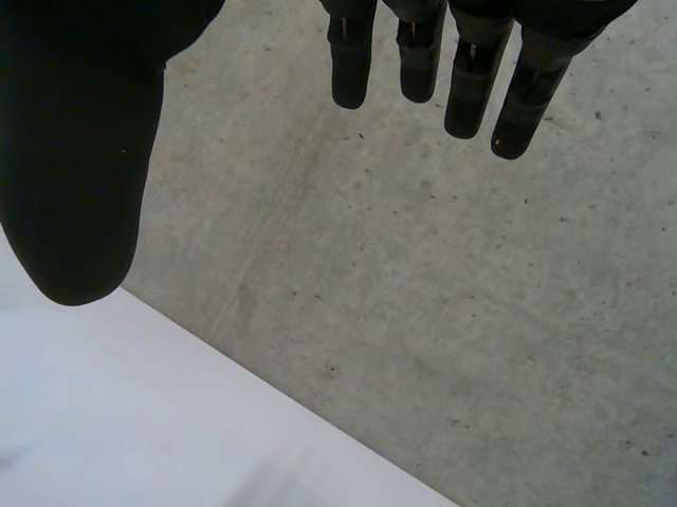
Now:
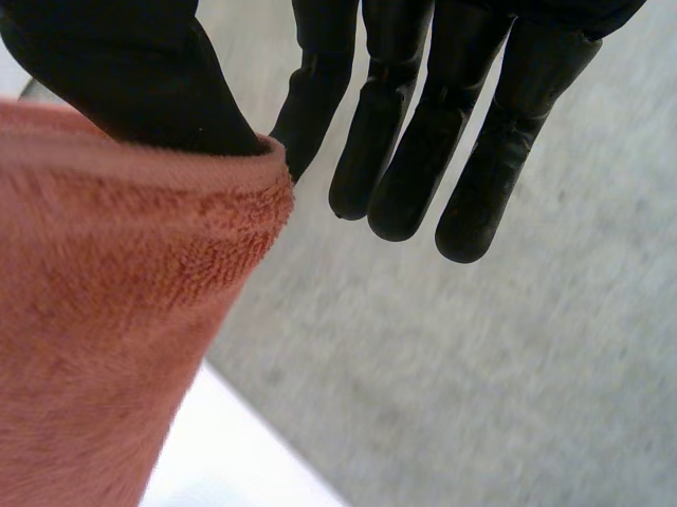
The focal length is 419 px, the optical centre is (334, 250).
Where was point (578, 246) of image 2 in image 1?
[627, 164]
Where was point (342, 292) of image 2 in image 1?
[382, 267]
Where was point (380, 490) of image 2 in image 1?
[468, 467]
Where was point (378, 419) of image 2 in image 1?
[450, 393]
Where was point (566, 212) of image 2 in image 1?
[607, 131]
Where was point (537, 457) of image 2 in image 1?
[631, 397]
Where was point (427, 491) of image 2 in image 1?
[519, 457]
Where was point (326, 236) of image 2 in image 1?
[353, 212]
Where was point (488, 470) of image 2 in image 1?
[580, 422]
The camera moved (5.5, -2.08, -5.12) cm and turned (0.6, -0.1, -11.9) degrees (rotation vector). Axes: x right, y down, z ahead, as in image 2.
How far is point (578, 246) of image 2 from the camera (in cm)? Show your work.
In image 1: (627, 164)
Lens distortion: small
Without the rotation = (627, 164) rotated by (-0.6, 0.1, 11.9) degrees = (639, 231)
Disparity in x = 639 - 578 = 61 px
Pixels from centre = 639 - 334 = 305 px
Depth = (focal length * move right - pixels from centre * move ahead) / disparity = (419 * 5.5 - 305 * (-5.12)) / 61 = (2304.5 - (-1561.6)) / 61 = 3866.1 / 61 = 63.4 cm
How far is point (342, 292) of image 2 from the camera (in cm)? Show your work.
In image 1: (382, 267)
Lens distortion: small
Without the rotation = (382, 267) rotated by (-0.6, 0.1, 11.9) degrees = (378, 281)
Disparity in x = 378 - 342 = 36 px
Pixels from centre = 378 - 334 = 44 px
Depth = (focal length * move right - pixels from centre * move ahead) / disparity = (419 * 5.5 - 44 * (-5.12)) / 36 = (2304.5 - (-225.28)) / 36 = 2529.78 / 36 = 70.3 cm
